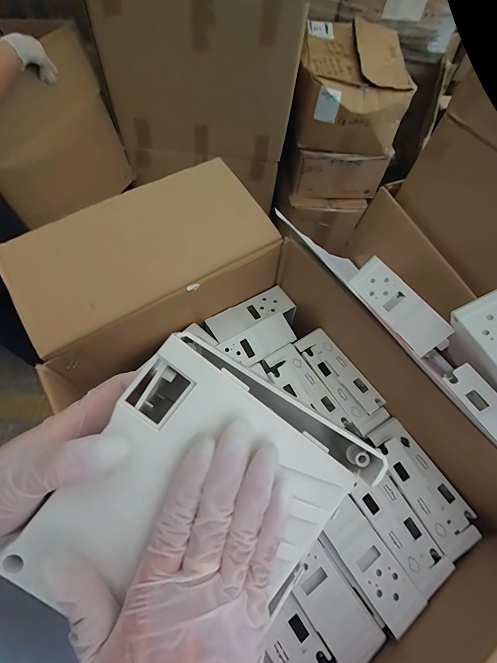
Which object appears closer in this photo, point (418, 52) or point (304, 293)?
point (304, 293)

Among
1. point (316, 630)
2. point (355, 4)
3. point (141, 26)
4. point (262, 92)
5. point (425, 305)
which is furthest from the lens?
point (355, 4)

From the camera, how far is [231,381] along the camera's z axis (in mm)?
178

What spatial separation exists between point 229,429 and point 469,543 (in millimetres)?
399

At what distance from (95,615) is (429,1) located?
1.717 m

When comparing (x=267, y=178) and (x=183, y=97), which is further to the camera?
(x=267, y=178)

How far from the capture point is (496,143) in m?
0.424

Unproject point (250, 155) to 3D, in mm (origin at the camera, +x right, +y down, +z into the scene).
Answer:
(9, -641, 1176)

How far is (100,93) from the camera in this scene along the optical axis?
1063mm

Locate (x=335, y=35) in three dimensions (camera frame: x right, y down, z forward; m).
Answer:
(0.308, -1.050, 1.145)

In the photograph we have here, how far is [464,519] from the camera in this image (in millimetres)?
396

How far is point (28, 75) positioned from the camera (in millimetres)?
795

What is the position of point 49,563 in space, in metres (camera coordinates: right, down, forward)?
(-0.094, 0.110, 0.153)

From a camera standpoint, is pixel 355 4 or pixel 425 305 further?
pixel 355 4

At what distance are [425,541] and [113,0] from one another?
51.60 inches

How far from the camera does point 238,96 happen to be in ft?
3.346

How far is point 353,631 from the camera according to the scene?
339 mm

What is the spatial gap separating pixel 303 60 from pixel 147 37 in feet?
1.597

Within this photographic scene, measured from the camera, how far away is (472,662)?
0.870 ft

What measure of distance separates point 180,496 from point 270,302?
0.407 meters

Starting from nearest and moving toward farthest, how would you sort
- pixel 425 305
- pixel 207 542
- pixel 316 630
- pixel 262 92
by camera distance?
1. pixel 207 542
2. pixel 316 630
3. pixel 425 305
4. pixel 262 92

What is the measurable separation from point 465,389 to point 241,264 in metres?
0.313

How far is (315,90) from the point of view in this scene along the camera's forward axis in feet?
3.341
